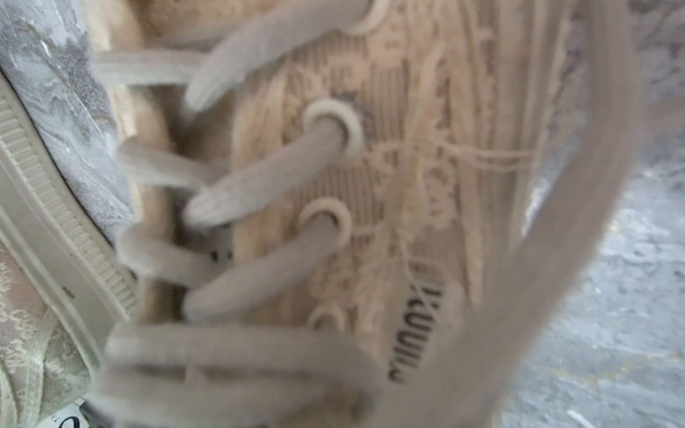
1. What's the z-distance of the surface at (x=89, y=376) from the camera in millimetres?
I'd say 204 mm.
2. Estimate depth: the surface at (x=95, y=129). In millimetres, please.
Approximately 166 mm.
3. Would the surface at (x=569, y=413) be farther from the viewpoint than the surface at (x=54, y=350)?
no
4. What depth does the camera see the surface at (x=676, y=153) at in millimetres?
It's about 89 mm away.
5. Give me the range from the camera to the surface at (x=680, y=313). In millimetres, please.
Estimated at 108 mm.
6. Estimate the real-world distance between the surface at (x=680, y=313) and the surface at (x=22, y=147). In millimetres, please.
My estimate is 282 mm.
